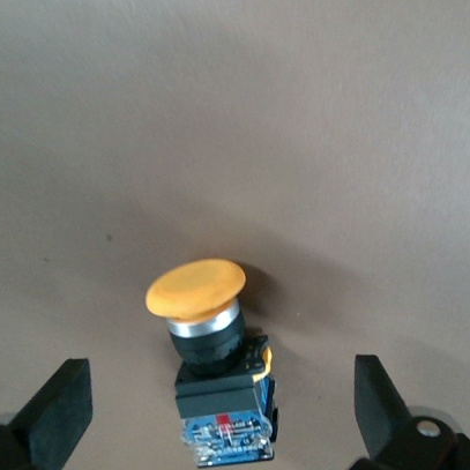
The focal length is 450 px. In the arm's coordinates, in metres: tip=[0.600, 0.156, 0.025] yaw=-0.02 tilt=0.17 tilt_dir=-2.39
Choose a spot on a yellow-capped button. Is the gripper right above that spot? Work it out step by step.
Yellow-capped button: pixel (196, 290)
Going straight down, the gripper lands at: (229, 354)
Gap right in the picture ≈ -0.012 m
Gap up in the picture ≈ 0.026 m
Picture right, in the arm's axes = (cos(yaw), sin(yaw)) = (cos(-0.02), sin(-0.02)) = (1.000, -0.020)
Picture up, in the arm's axes = (-sin(yaw), cos(yaw)) = (0.020, 1.000)
Move = gap right × picture right + gap up × picture up = -0.012 × (1.000, -0.020) + 0.026 × (0.020, 1.000) = (-0.011, 0.026) m
Goal = tip + move = (0.600, 0.156) + (-0.011, 0.026) = (0.589, 0.182) m
Distance to move = √((-0.011)² + 0.026²) = 0.028 m
Lined up (within 0.02 m)? 0.028 ≥ 0.02, so no
